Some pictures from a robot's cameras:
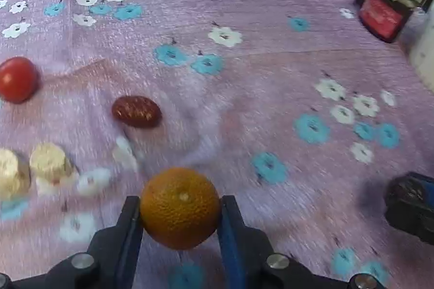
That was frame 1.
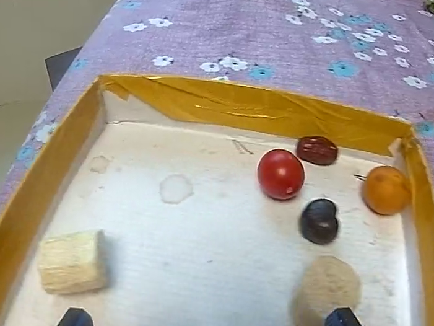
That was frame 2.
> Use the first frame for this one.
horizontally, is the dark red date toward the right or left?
Left
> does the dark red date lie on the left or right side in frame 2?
Right
